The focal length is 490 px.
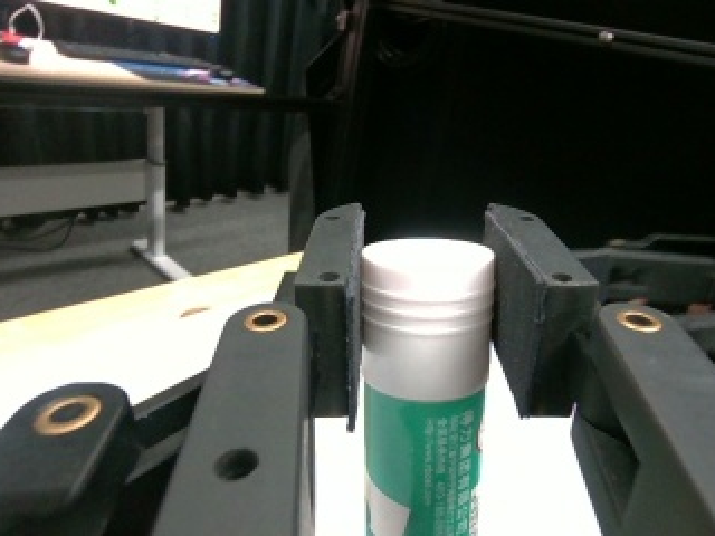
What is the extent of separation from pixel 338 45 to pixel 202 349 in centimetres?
121.6

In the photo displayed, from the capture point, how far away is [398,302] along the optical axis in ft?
0.304

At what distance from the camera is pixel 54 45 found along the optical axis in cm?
134.5

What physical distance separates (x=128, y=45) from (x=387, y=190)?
1261 millimetres

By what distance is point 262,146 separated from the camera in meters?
2.612

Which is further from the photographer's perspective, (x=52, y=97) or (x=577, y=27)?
(x=52, y=97)

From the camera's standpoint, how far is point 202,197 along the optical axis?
246.6 cm

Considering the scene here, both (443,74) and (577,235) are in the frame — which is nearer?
(577,235)

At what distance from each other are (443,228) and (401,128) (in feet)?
1.047

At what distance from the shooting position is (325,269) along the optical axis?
8.4cm

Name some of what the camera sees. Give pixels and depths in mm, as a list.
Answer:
- glue stick (427, 369): 93 mm

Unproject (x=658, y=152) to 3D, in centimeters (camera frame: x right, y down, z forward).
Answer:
(57.7, -22.1, 88.8)

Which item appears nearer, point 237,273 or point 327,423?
point 327,423

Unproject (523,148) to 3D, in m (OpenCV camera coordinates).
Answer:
(0.384, -0.275, 1.092)

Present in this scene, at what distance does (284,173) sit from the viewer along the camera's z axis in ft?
9.167

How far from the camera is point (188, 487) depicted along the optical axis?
0.047 meters

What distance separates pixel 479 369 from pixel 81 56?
156.4cm

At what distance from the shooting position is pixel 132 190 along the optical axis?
1792 mm
